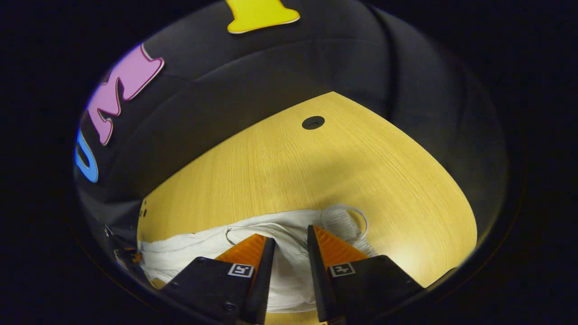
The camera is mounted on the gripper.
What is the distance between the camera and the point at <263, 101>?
around 36.1 centimetres
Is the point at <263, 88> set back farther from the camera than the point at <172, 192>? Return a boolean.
false
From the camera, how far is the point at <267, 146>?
around 32.2 centimetres
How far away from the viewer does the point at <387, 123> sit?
around 22.5 centimetres
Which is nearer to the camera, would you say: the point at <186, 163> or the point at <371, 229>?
the point at <371, 229>
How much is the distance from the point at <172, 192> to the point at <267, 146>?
around 40.4 centimetres
